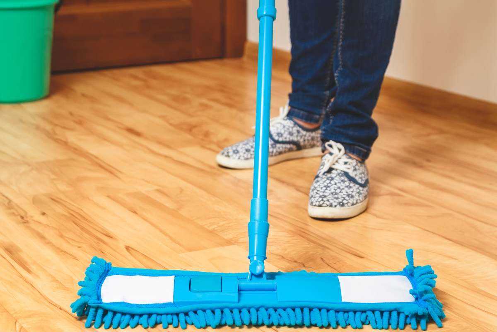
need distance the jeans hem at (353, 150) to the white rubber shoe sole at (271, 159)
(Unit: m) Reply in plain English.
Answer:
Going straight from the jeans hem at (353, 150) to the white rubber shoe sole at (271, 159) covers 0.25 metres.
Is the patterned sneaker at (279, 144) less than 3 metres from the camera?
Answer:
Yes
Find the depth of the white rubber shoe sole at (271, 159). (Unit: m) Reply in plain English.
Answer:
The white rubber shoe sole at (271, 159) appears at a camera distance of 2.33 metres.
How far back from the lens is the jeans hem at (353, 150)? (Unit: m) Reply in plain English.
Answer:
The jeans hem at (353, 150) has a depth from the camera of 2.13 metres.
